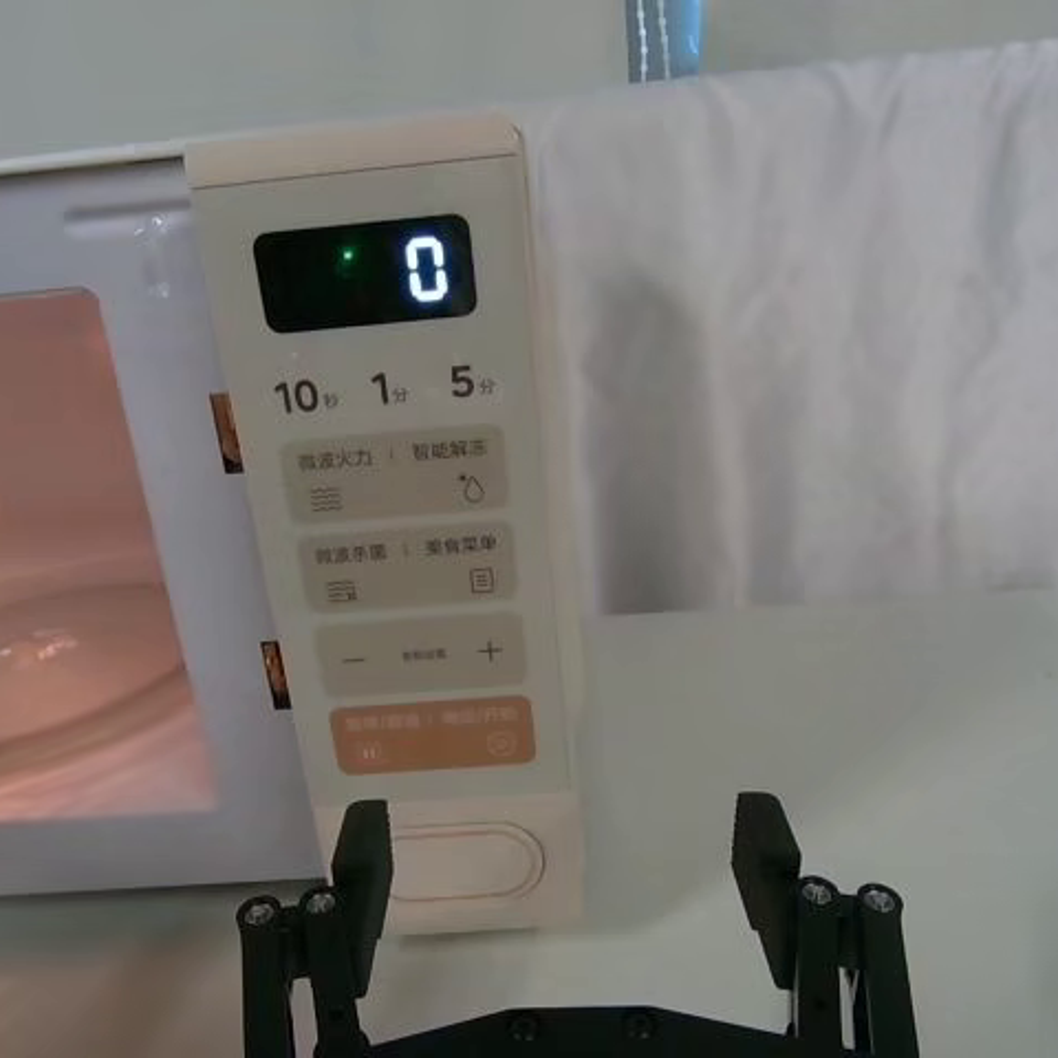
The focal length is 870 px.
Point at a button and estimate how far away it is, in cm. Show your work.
Pixel: (417, 472)
Edges: (286, 482), (503, 466)
Apparent size = √((503 − 286)² + (482 − 466)²) = 218 px
Real size ≈ 5.7 cm
Distance = focal length × real size / apparent size = 870 × 5.7 / 218 = 22.7 cm
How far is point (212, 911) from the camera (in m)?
0.312
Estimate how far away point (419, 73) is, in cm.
70.3
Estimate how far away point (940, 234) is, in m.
0.518
